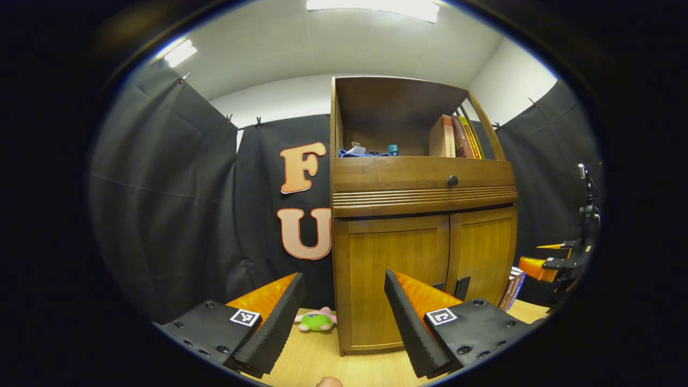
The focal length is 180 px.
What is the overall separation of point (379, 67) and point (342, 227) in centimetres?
212.9

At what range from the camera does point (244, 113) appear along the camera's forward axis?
1290 millimetres

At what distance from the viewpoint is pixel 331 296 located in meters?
0.825

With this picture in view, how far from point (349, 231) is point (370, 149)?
56.9 cm

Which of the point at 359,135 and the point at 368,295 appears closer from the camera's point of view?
the point at 368,295

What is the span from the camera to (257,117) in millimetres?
1126

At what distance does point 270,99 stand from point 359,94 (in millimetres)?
1170

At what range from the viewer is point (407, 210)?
1.178 feet

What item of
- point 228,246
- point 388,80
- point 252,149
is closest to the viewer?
point 388,80

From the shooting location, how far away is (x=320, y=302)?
32.56 inches

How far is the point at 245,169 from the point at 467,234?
118.2cm

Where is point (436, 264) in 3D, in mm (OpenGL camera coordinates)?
(231, -194, -347)

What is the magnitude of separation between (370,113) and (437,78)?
69.62 inches

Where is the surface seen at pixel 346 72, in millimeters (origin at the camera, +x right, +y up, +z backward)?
(48, 1657, -1545)

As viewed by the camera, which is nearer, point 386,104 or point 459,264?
point 459,264

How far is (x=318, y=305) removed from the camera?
826 mm

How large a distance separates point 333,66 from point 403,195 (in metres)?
2.007

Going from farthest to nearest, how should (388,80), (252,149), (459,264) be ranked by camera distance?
(252,149) > (388,80) > (459,264)

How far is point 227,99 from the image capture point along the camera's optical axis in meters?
1.457

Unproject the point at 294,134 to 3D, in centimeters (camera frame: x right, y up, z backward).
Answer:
(-32.0, 46.0, -105.0)

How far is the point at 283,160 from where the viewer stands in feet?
3.264

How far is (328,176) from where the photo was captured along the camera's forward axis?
94.5cm

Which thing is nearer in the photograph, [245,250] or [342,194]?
[342,194]
